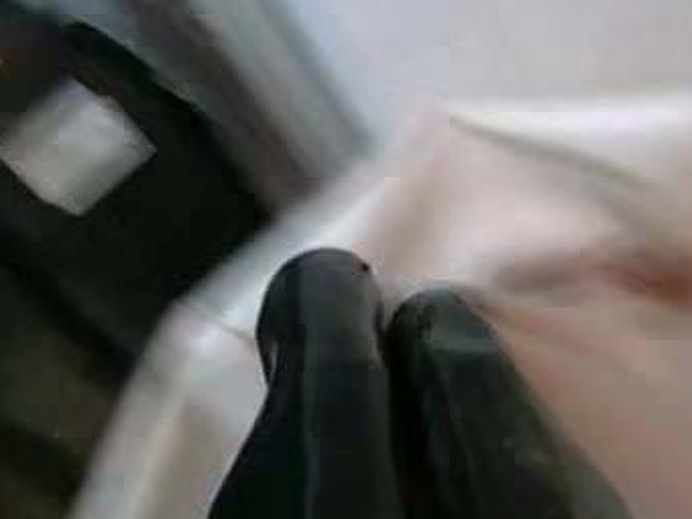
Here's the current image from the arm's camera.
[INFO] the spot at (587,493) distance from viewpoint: 0.064 m
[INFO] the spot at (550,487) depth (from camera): 0.063 m
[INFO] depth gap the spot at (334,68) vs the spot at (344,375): 0.252 m
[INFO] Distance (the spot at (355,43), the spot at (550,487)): 0.278 m
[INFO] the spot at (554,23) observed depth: 0.344 m
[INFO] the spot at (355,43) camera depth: 0.321 m
